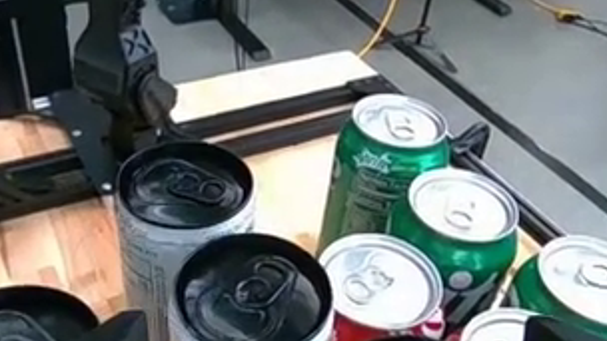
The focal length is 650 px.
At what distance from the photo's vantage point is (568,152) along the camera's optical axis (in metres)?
2.474

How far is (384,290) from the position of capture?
0.885 feet

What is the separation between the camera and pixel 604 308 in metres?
0.274

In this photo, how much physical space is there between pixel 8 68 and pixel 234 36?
55.02 inches

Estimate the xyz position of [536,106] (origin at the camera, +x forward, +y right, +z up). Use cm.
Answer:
(271.3, 95.8, 25.9)

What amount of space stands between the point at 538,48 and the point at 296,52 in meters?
1.189

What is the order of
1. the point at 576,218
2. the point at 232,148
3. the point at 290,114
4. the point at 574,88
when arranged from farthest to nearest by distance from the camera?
1. the point at 574,88
2. the point at 576,218
3. the point at 290,114
4. the point at 232,148

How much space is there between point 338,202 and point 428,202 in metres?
0.080

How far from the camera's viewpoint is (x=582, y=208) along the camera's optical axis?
2206 millimetres

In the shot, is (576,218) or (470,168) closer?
(470,168)

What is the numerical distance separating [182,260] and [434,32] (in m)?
3.038

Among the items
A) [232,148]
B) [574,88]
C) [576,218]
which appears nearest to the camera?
[232,148]

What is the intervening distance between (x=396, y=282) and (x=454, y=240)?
0.135 ft

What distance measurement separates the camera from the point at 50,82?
1.076 m

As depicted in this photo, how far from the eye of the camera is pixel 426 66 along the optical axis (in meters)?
2.858

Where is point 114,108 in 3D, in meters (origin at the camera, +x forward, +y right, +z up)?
(0.681, -0.197, 0.064)

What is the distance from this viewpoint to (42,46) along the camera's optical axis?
1.041m

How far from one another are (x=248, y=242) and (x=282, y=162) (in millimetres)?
573

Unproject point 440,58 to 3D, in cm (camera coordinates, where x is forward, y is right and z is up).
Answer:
(292.2, 60.3, 48.8)

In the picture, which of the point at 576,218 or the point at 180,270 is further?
the point at 576,218

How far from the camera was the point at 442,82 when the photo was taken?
2.766m

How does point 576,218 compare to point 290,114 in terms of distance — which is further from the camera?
point 576,218

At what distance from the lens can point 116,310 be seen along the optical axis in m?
0.600
